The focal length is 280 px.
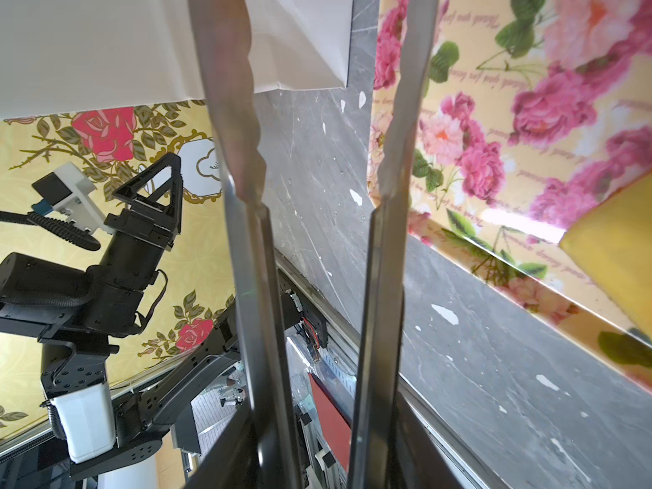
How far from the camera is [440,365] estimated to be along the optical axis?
274 mm

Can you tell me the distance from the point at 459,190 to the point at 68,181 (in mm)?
414

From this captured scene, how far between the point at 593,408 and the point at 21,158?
2.583 feet

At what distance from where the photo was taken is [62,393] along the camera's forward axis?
33.5 cm

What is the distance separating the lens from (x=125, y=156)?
1.910 feet

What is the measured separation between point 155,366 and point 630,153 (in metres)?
0.978

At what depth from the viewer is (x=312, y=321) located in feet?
1.706

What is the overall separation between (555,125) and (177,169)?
1.180ft

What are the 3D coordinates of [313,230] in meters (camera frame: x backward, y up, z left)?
(-0.415, 0.020, 0.018)

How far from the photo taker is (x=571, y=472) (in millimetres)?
198

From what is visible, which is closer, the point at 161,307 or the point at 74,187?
the point at 74,187

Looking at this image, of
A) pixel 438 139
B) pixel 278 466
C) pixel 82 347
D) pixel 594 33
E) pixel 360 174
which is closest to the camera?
pixel 278 466

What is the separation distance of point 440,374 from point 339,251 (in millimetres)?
170

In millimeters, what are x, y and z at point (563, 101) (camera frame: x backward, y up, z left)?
(-133, 61, -109)

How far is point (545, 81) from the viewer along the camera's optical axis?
13.6cm

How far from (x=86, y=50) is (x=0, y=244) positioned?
0.581m

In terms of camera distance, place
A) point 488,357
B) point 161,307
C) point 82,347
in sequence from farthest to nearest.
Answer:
point 161,307 > point 82,347 > point 488,357

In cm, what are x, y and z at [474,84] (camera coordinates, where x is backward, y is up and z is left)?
(-16.3, 8.4, -8.4)

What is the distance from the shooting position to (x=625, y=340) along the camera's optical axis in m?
0.144

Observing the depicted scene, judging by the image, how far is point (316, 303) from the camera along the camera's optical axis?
1.638 ft

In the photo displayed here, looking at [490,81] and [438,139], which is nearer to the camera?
[490,81]

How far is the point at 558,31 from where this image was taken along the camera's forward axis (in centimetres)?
12.7

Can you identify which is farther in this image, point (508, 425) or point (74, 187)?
point (74, 187)
